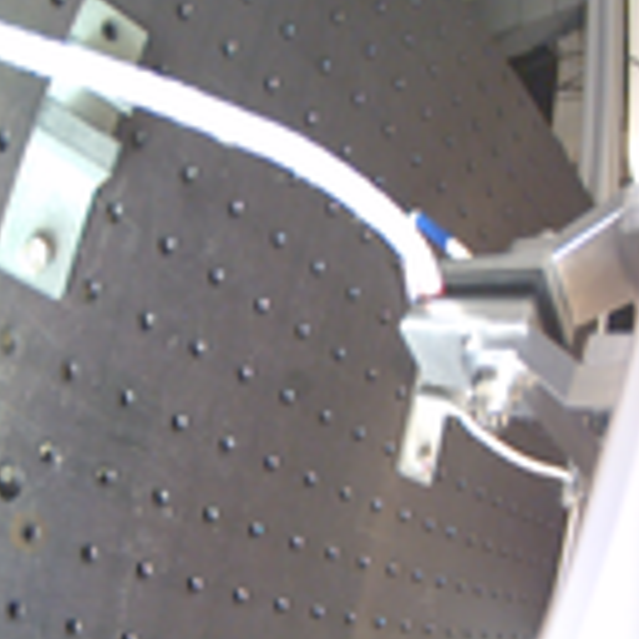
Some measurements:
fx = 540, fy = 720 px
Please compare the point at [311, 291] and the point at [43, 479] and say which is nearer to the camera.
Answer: the point at [43, 479]
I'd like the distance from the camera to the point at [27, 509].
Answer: 180 mm
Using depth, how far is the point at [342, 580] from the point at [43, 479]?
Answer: 162 mm
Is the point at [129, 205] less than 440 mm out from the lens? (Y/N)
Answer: Y
